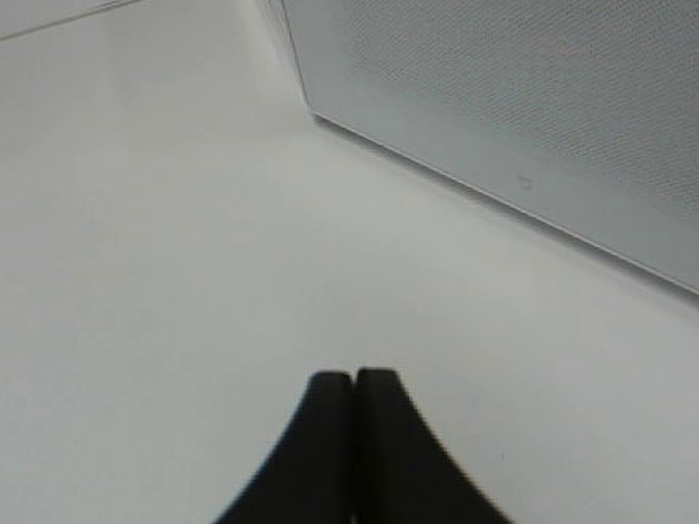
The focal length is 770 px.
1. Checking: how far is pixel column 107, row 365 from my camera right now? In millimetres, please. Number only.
451
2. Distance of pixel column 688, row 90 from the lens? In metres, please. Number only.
0.32
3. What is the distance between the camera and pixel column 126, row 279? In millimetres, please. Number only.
492
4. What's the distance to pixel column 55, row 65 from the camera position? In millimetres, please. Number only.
661
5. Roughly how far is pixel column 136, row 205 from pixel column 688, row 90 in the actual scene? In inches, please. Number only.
14
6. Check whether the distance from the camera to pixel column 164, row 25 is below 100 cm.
Yes.
